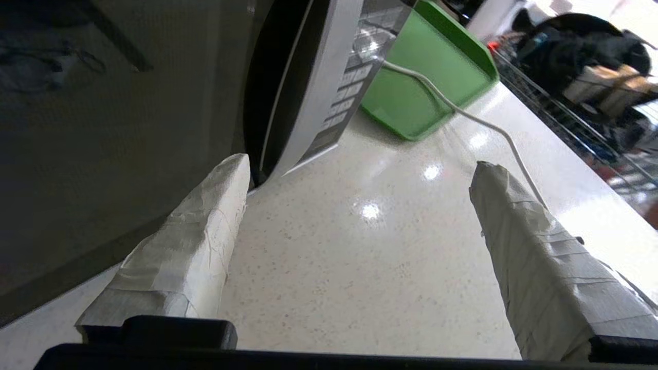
- pixel (611,40) depth estimate: 99.3 centimetres
- pixel (623,233) farther than pixel (258,277) by: 25.5 centimetres
- measured depth of pixel (312,40): 17.2 centimetres
- pixel (327,15) distance from lens: 16.1 centimetres
- pixel (106,106) depth: 15.3 centimetres
